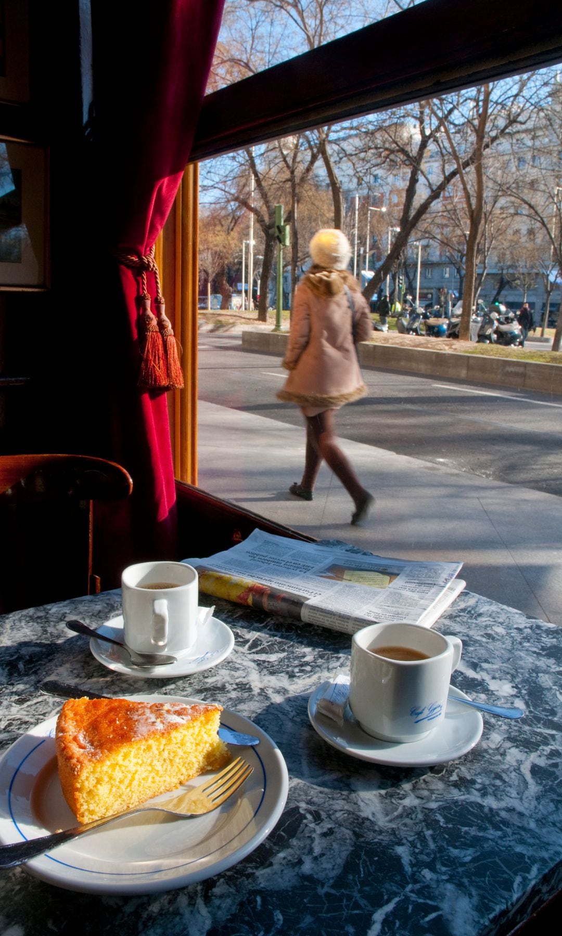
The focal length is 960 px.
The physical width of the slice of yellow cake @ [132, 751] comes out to 8 cm.
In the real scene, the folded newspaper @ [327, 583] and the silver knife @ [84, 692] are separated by 33 cm, point to point.
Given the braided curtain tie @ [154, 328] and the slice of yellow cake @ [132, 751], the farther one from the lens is the braided curtain tie.
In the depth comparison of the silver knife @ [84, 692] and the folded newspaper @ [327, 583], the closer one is the silver knife.
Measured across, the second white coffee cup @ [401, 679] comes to 8 cm.
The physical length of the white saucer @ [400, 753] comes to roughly 14 cm.
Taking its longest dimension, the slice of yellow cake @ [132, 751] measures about 12 cm.
